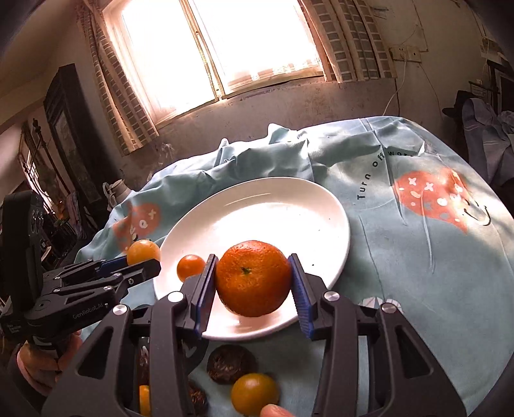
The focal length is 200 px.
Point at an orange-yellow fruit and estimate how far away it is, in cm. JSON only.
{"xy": [252, 271], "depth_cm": 9.4}
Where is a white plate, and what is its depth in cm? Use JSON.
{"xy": [295, 215], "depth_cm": 27.1}
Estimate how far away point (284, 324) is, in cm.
13.4
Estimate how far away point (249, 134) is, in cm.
102.0
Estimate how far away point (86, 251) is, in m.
0.34
